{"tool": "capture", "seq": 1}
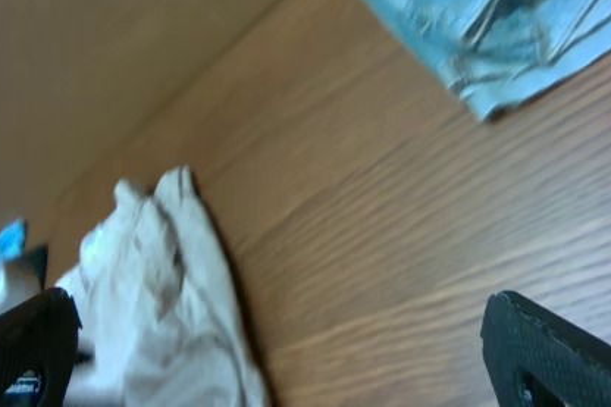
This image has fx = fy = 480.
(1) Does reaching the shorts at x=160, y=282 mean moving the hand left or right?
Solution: left
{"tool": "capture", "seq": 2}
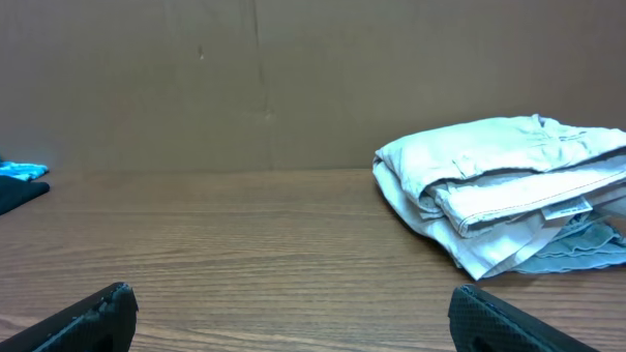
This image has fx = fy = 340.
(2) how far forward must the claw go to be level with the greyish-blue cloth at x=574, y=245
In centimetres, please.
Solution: 22.7 cm
